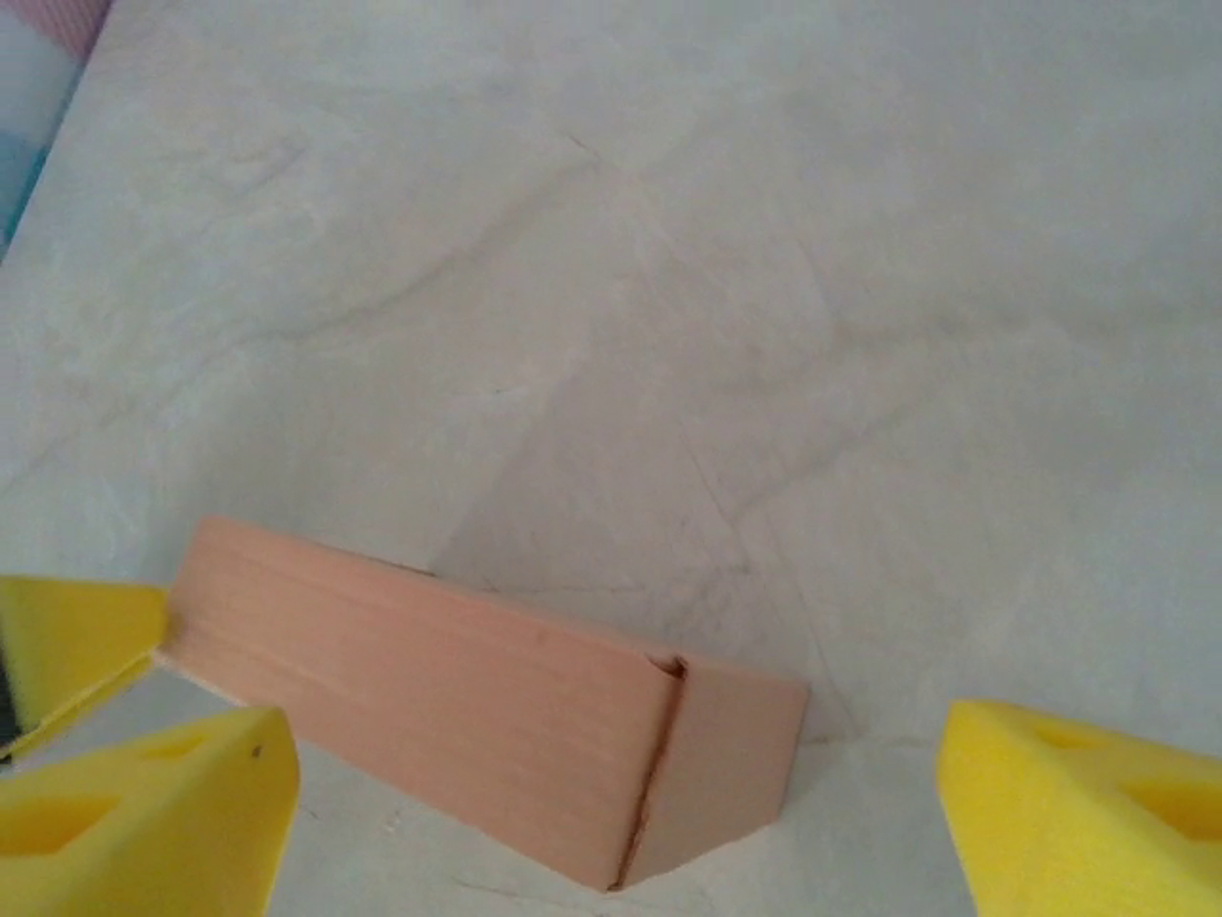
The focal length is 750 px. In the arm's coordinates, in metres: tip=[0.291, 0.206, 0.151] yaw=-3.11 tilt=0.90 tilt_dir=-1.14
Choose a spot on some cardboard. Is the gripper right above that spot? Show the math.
Cardboard: at (613, 755)
Where the gripper would land: (835, 736)
Gap right in the image ≈ -0.019 m
Gap up in the image ≈ -0.002 m
Image right, in the arm's axes = (cos(yaw), sin(yaw)) = (cos(-3.11), sin(-3.11)) = (-1.000, -0.032)
Image up, in the arm's axes = (-sin(yaw), cos(yaw)) = (0.032, -1.000)
Move = gap right · image right + gap up · image up = -0.019 · (-1.000, -0.032) + (-0.002) · (0.032, -1.000) = (0.019, 0.003) m
New position = tip + move = (0.291, 0.206) + (0.019, 0.003) = (0.310, 0.209) m
Distance to move = √(0.019² + 0.003²) = 0.019 m
Lined up (within 0.02 m)? 0.019 < 0.02, so yes
